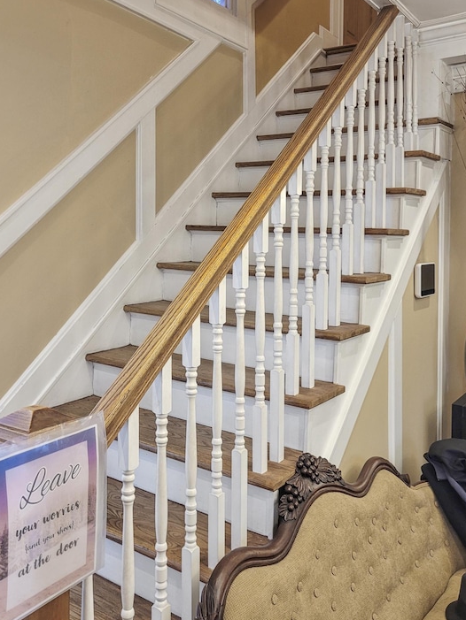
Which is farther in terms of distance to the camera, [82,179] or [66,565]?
[82,179]

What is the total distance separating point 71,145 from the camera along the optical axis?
7.86 feet

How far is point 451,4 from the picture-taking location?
2590mm

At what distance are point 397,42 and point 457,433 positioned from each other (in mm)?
1869

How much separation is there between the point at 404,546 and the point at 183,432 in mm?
881

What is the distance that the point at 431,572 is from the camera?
2.13 metres

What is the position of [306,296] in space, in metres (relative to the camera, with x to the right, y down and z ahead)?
(0.27, -0.05, 2.06)

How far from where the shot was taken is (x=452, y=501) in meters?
2.27

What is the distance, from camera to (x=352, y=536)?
6.06 feet

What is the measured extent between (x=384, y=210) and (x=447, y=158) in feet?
2.30

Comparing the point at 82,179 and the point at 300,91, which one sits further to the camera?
the point at 300,91

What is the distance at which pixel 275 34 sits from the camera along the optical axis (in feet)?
12.0

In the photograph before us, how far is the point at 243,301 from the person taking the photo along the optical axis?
1.65 m

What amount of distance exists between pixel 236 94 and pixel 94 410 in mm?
2665

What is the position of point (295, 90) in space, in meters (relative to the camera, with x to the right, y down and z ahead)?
(0.42, -1.47, 3.77)

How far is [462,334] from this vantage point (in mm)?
3228

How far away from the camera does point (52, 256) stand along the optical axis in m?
2.35

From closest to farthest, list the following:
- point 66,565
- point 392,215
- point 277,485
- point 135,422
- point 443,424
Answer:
point 66,565, point 135,422, point 277,485, point 392,215, point 443,424

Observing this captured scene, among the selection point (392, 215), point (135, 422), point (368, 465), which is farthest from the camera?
point (392, 215)

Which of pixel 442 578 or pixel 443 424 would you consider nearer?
pixel 442 578

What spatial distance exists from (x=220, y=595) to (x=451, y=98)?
8.84ft

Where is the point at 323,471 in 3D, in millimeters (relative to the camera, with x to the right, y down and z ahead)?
(295, 528, 1876)

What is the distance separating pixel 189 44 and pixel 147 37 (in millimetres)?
327
